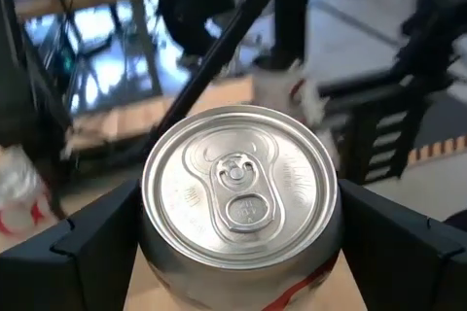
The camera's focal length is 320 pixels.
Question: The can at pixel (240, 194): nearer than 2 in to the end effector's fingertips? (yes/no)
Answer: Yes.

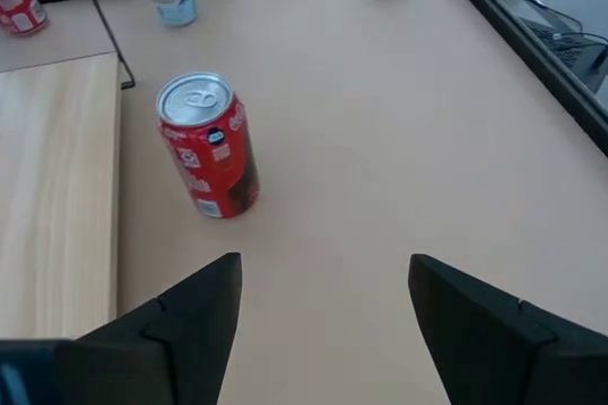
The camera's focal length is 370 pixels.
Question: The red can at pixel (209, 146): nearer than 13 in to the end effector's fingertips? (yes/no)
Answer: Yes.

